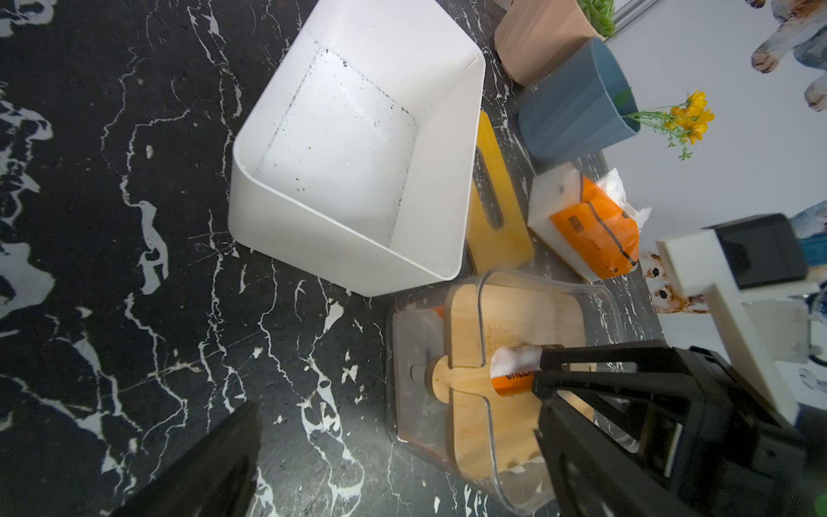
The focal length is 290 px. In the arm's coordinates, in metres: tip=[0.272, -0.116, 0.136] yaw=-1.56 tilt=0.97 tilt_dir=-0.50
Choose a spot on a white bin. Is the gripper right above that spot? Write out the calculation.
White bin: at (354, 146)
Where the gripper would land: (296, 388)
Gap right in the picture ≈ 0.028 m
Gap up in the picture ≈ 0.190 m
Picture right, in the arm's axes = (cos(yaw), sin(yaw)) = (cos(-1.56), sin(-1.56)) = (0.011, -1.000)
Picture up, in the arm's axes = (-sin(yaw), cos(yaw)) = (1.000, 0.011)
Move = gap right · picture right + gap up · picture up = 0.028 · (0.011, -1.000) + 0.190 · (1.000, 0.011) = (0.190, -0.026) m
Target = tip + move = (0.272, -0.116) + (0.190, -0.026) = (0.462, -0.142) m
Length of the move = √(0.190² + (-0.026)²) = 0.192 m
Lined up (within 0.02 m)? 0.192 ≥ 0.02, so no
